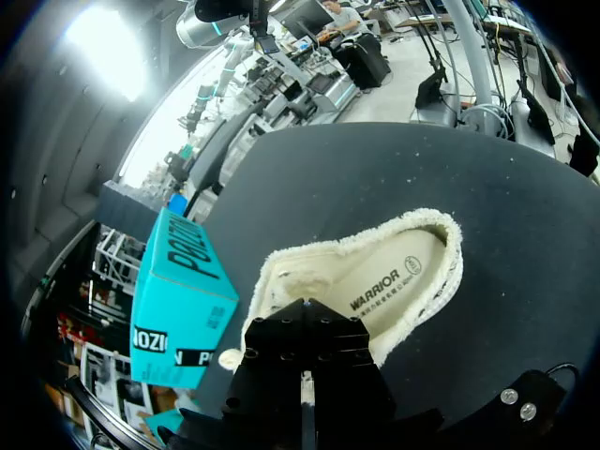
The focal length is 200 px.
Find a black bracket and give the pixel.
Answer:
[525, 398]

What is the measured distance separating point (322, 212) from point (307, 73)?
2126 millimetres

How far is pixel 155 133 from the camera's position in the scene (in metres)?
3.283

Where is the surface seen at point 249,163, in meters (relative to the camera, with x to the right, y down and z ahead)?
(-0.171, -0.204, 0.557)

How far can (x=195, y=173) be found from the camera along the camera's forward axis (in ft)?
4.673

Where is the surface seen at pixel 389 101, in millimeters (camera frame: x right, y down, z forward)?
(742, -1162, 1386)

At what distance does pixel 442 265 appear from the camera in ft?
0.346

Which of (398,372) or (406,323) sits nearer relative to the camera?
(406,323)

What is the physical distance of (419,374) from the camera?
11.3 centimetres

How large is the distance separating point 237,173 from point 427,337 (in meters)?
0.624

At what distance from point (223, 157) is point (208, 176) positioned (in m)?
0.148

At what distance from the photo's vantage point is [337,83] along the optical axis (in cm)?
152.5

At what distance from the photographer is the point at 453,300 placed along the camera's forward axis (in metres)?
0.125

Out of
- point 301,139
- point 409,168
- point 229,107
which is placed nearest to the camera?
point 409,168

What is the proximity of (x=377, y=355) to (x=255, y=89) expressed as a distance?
4161 millimetres

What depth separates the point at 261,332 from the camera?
0.076 meters

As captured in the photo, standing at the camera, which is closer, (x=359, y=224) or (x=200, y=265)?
(x=359, y=224)

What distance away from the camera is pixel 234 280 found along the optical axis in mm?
339

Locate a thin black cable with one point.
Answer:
[566, 365]
